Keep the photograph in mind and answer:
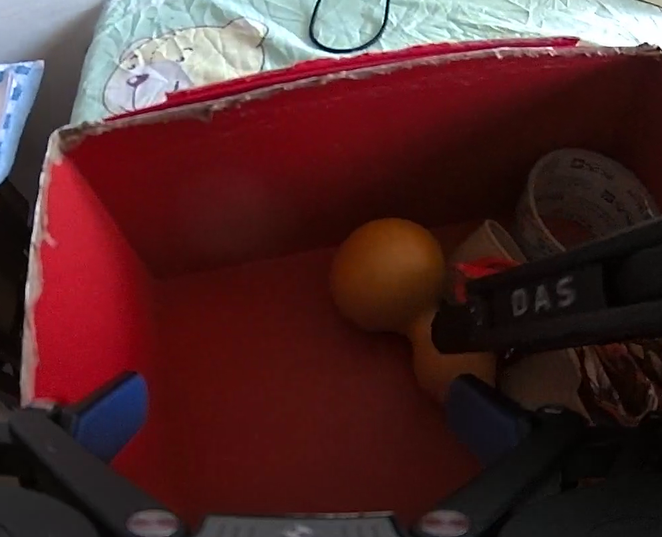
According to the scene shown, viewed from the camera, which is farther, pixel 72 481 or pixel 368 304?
pixel 368 304

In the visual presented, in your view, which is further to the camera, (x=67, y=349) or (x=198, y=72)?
(x=198, y=72)

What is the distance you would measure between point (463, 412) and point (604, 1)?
51.4 cm

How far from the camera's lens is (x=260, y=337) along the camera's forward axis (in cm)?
26.0

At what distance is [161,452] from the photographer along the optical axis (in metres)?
0.216

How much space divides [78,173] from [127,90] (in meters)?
0.227

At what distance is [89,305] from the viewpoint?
17.7cm

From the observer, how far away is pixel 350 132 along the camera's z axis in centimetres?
20.7

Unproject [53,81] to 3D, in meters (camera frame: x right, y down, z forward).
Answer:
(-0.362, -0.247, 0.543)

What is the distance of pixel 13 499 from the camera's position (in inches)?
2.12

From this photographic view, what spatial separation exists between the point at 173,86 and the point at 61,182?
233 millimetres

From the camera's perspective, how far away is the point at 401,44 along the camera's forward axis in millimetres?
383

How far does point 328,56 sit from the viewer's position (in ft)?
1.232

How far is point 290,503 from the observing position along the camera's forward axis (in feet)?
0.712

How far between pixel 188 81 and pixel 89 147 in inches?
8.83

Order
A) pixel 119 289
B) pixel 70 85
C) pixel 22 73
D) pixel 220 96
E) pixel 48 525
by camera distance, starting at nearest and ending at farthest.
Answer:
pixel 48 525 → pixel 220 96 → pixel 119 289 → pixel 22 73 → pixel 70 85

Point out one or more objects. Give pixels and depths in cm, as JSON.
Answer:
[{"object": "red box", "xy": [180, 188], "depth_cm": 21.4}]

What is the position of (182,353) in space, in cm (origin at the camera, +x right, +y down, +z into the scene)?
(-8.0, 4.6, 25.7)
